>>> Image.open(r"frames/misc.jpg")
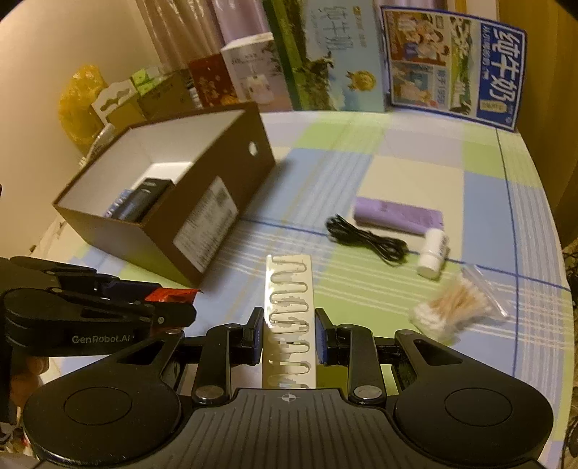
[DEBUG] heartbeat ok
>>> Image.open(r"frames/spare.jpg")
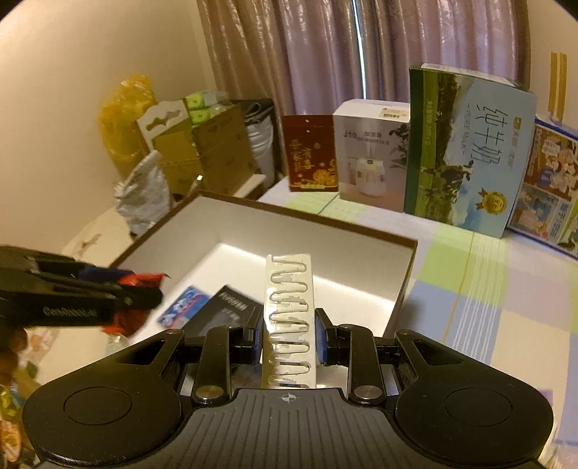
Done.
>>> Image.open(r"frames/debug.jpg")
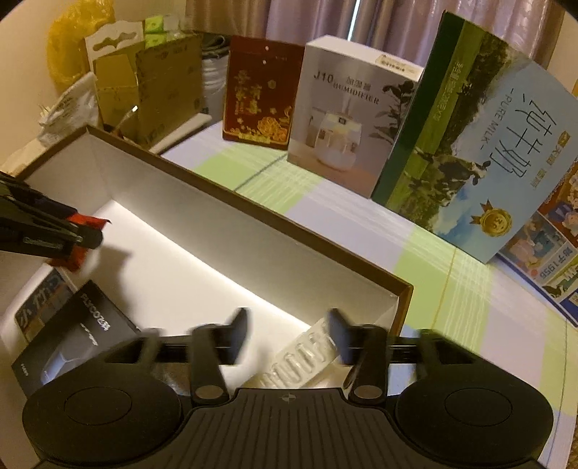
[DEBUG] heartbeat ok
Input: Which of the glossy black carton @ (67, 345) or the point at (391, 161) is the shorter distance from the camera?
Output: the glossy black carton @ (67, 345)
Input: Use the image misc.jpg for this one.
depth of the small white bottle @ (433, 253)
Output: 244 mm
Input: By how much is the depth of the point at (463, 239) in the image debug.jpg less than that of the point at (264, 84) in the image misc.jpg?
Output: 197 mm
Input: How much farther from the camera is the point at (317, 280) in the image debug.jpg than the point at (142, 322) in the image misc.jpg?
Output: 46 mm
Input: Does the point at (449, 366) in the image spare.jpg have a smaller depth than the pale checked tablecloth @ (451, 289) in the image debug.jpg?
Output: yes
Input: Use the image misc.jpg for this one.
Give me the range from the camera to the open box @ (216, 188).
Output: 306 mm
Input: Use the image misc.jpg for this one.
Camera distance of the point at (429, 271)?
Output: 245 mm
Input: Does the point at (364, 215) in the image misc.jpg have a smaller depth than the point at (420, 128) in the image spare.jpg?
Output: yes
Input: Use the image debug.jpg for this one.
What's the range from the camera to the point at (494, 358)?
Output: 234 mm
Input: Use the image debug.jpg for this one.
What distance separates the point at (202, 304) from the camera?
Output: 237 mm
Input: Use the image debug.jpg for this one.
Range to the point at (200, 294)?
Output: 243 mm
